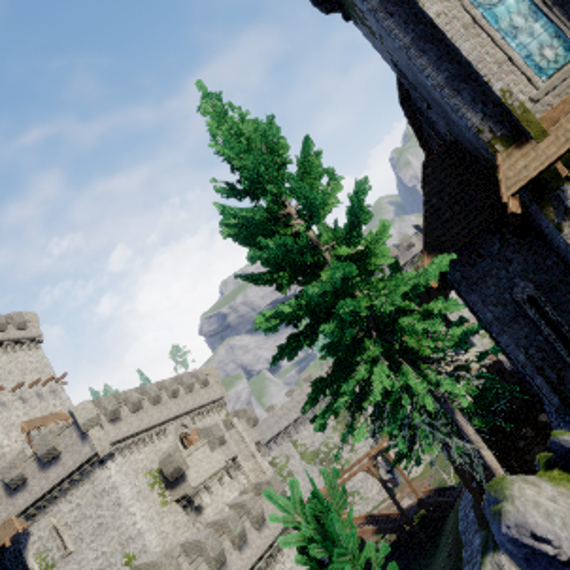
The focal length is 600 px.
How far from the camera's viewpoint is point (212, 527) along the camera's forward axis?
40278mm

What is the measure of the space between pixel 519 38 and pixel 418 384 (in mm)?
9478

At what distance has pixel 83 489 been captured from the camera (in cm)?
5007

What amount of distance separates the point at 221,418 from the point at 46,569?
63.2 ft

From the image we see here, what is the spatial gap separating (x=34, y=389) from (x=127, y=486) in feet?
67.7

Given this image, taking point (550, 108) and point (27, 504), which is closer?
point (550, 108)

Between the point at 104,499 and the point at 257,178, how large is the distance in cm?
3985

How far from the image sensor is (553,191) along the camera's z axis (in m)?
14.3

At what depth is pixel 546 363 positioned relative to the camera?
17.4 m

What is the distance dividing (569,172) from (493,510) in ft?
26.7

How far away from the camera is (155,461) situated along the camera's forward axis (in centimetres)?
5355

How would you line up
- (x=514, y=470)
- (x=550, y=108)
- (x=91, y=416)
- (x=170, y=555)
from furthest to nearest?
(x=91, y=416)
(x=170, y=555)
(x=514, y=470)
(x=550, y=108)

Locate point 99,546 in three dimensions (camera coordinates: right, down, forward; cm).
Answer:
(-1211, 1727, 4957)

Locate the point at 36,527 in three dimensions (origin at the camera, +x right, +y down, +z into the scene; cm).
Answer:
(-1676, 1626, 5122)

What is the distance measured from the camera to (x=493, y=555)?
20.4 m

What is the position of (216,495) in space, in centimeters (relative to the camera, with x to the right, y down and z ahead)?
(-466, 1557, 5286)

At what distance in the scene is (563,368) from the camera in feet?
56.6

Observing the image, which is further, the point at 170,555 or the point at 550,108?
the point at 170,555

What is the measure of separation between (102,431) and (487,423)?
121ft

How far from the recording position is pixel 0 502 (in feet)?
170

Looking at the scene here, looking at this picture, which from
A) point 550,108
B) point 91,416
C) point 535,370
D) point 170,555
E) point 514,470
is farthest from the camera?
point 91,416

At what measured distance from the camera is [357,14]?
19.1 meters

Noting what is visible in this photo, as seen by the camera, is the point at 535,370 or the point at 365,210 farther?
the point at 535,370
